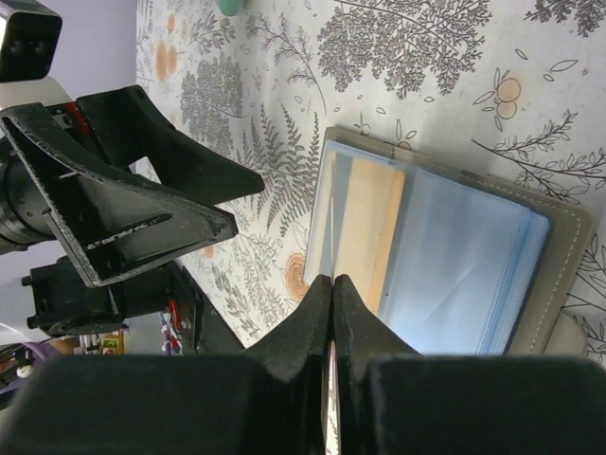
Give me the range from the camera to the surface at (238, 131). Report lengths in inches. I'd estimate 14.4 inches.
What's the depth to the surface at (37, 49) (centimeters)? Estimated at 25.1 centimeters.
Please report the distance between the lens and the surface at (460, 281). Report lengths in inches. 7.3 inches from the camera.
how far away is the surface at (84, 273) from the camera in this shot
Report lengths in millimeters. That's 238 millimeters.
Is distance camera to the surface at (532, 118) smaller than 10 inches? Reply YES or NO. YES
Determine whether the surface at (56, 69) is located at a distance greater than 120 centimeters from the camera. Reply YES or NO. NO
